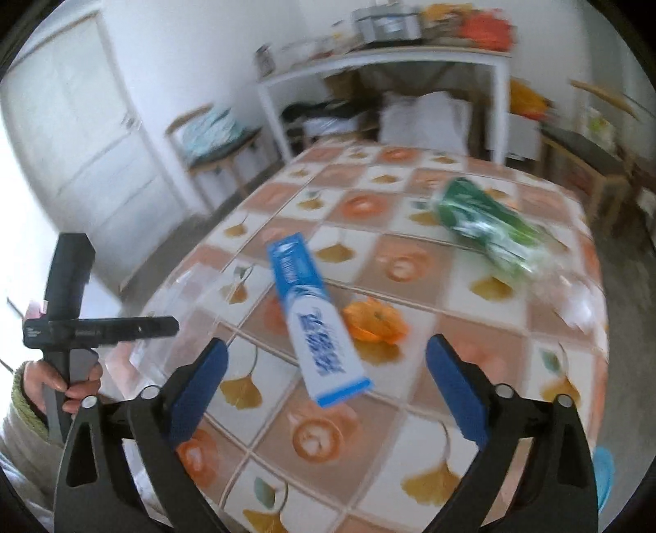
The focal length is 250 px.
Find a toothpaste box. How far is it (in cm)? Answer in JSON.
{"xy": [315, 324], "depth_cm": 21.3}
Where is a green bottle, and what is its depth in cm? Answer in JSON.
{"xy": [484, 221], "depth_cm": 21.8}
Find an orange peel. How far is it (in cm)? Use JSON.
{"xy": [375, 324], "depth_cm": 21.7}
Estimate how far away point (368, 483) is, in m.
0.137
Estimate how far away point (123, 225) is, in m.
1.264
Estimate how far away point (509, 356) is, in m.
0.172
